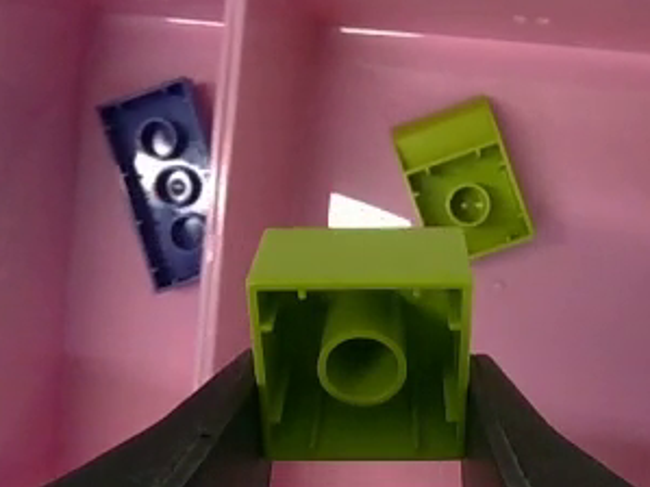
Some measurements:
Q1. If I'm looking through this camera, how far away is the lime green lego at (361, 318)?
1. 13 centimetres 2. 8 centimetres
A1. 1

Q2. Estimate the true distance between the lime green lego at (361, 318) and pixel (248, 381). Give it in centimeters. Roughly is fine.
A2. 2 centimetres

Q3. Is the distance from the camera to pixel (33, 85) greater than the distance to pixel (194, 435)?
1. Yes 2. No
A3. 1

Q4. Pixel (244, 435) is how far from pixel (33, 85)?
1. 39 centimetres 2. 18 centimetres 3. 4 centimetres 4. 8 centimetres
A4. 2

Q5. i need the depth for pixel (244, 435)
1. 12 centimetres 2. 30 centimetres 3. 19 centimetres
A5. 1

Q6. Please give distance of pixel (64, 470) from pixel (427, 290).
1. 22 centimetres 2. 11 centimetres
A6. 1

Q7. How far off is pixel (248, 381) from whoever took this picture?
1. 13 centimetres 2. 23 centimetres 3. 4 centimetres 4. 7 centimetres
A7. 1

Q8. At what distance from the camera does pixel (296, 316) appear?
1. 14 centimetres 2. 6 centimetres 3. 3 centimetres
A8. 1

